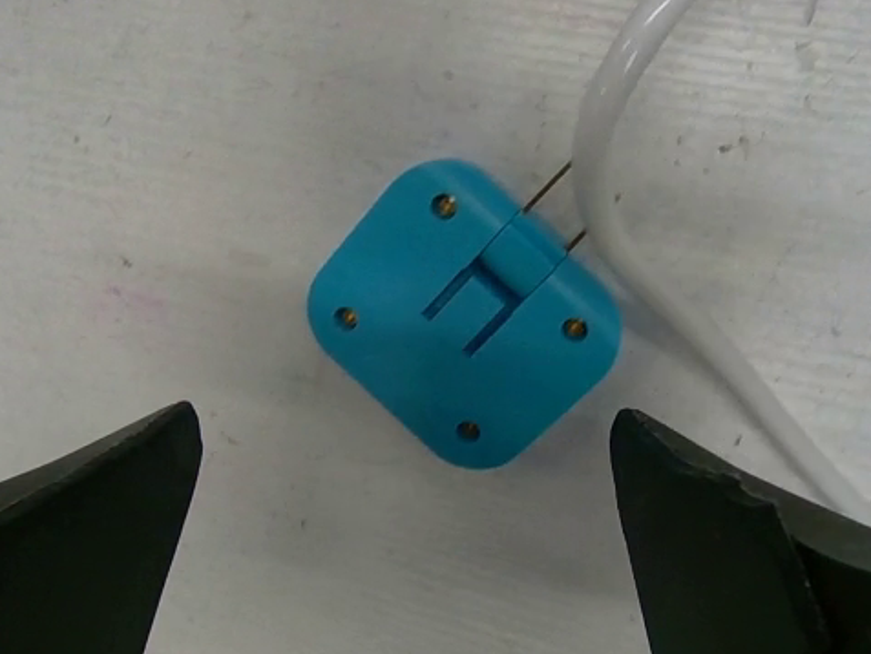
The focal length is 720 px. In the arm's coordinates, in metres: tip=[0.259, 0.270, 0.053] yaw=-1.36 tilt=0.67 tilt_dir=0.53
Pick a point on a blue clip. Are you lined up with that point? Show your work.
Blue clip: pixel (455, 307)
Where the gripper would land if it went straight down: (429, 393)
Gap right in the image ≈ 0.006 m
Gap up in the image ≈ 0.021 m
Image right, in the arm's axes = (cos(yaw), sin(yaw)) = (cos(-1.36), sin(-1.36)) = (0.209, -0.978)
Image up, in the arm's axes = (-sin(yaw), cos(yaw)) = (0.978, 0.209)
Move = gap right × image right + gap up × image up = 0.006 × (0.209, -0.978) + 0.021 × (0.978, 0.209) = (0.022, -0.001) m
Goal = tip + move = (0.259, 0.270) + (0.022, -0.001) = (0.281, 0.269) m
Length of the move = √(0.022² + (-0.001)²) = 0.022 m
Lined up (within 0.02 m)? 0.022 ≥ 0.02, so no
